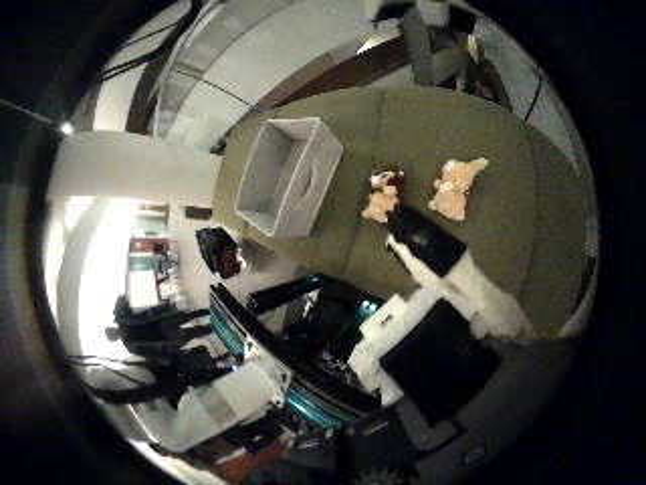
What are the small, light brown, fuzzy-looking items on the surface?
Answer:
Plush toys
How far is the white rectangular container seen at (x=257, y=186) from the spot at (x=382, y=174)? No need to be exact.
Answer:
Approx. 44 cm
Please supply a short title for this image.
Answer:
Robot Workspace with Plush Toys and Bin
please estimate depth for the spot at (x=382, y=174)
No need to be exact.
Answer:
Approx. 35 cm
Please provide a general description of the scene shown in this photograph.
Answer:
A wide-angle, fisheye view shows robotic equipment beside a surface with an olive-green covering. A pale open bin and some small, light brown plush toys rest on the surface. The surrounding room contains cables, furniture and a brightly lit area to the left.
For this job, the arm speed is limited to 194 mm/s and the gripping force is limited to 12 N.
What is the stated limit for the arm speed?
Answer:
194 mm/s
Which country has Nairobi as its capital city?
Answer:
Kenya
